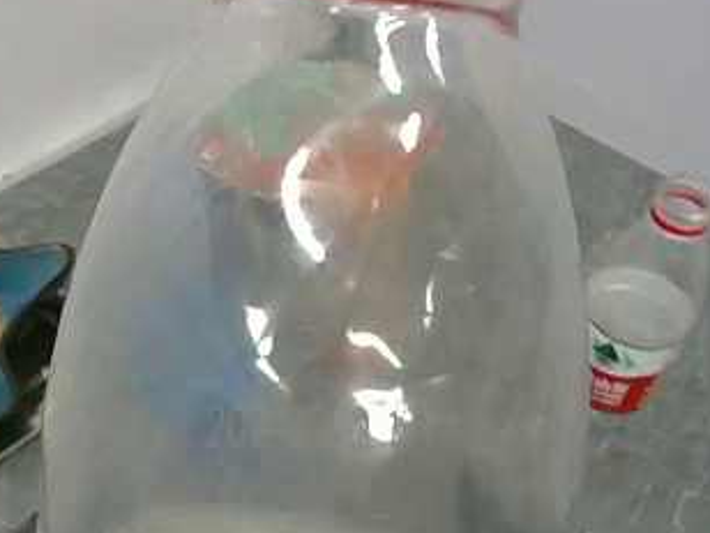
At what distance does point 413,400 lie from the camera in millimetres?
78

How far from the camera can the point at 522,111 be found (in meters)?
0.088

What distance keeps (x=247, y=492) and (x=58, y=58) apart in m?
0.729

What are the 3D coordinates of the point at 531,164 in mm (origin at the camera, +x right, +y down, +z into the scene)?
(16, -9, 87)

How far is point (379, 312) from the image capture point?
78 mm

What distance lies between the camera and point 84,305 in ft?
0.277

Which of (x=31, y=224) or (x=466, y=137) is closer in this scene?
(x=466, y=137)

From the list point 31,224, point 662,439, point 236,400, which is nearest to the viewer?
point 236,400

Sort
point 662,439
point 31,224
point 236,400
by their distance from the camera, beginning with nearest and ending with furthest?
point 236,400 < point 662,439 < point 31,224

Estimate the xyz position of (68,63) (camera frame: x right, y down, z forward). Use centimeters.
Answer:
(-23.5, -16.5, 74.9)

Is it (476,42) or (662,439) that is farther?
(662,439)

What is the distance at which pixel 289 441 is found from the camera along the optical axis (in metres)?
0.076

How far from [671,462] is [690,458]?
12mm

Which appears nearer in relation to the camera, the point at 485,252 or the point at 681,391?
the point at 485,252

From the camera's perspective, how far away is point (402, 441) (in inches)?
3.04

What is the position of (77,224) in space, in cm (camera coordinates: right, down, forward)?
(-21.3, -3.1, 69.0)

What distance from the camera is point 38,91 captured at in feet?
2.426

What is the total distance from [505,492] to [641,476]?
19.58 inches

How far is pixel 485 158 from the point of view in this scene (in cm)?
8.3

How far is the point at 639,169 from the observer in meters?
0.750
